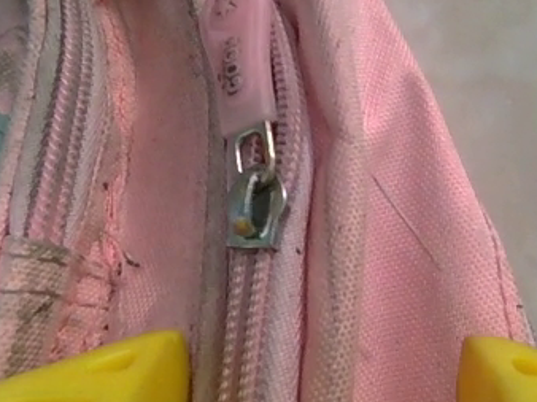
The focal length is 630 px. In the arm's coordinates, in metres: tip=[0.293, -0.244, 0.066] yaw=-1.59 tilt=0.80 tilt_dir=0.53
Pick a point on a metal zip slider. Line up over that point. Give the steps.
Metal zip slider: at (239, 7)
Spot straight below the gripper: (323, 366)
Offset right in the image ≈ -0.012 m
Offset up in the image ≈ 0.057 m
Image right, in the arm's axes = (cos(yaw), sin(yaw)) = (cos(-1.59), sin(-1.59)) = (-0.019, -1.000)
Image up, in the arm's axes = (-sin(yaw), cos(yaw)) = (1.000, -0.019)
Move = offset right · image right + offset up · image up = -0.012 · (-0.019, -1.000) + 0.057 · (1.000, -0.019) = (0.057, 0.011) m
Goal = tip + move = (0.293, -0.244) + (0.057, 0.011) = (0.350, -0.233) m
Length of the move = √(0.057² + 0.011²) = 0.058 m
Lined up before moving (within 0.02 m)? 0.058 ≥ 0.02, so no
